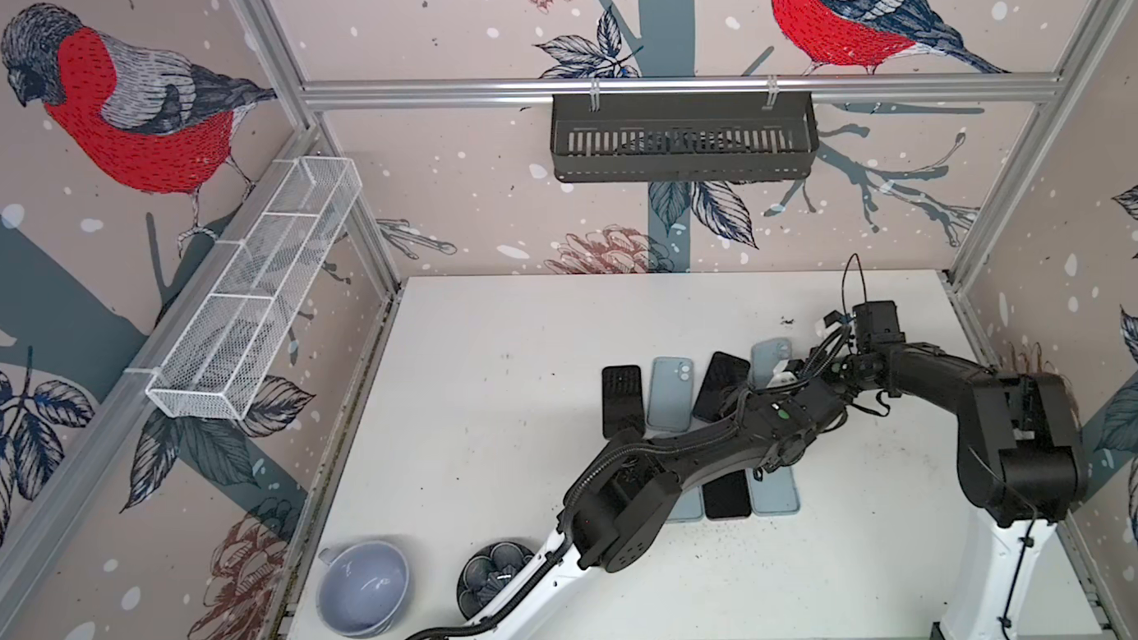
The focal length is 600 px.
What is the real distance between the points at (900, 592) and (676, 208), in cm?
75.6
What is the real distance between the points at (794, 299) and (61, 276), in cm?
110.1
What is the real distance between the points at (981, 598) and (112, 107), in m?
1.063
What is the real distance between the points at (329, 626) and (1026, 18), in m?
1.300
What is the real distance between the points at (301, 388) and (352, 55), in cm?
54.0
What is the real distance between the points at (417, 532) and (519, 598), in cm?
35.0
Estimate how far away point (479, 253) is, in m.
1.246
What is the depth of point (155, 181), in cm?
71.2
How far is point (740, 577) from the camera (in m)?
0.854
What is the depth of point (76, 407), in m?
0.604
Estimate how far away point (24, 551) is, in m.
0.514
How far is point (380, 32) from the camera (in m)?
0.922
